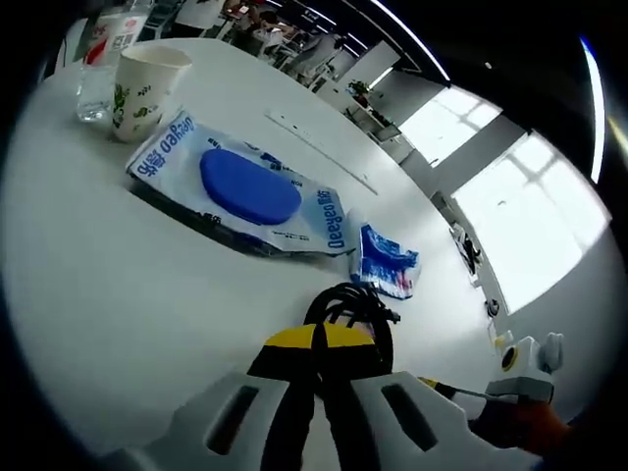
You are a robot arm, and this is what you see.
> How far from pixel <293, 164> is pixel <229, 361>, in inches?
9.8 in.
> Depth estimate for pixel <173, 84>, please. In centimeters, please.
19.0 cm.
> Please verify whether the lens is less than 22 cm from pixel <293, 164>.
No.
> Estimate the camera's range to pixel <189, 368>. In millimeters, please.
80 mm.
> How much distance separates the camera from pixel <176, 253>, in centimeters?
11.2 cm.
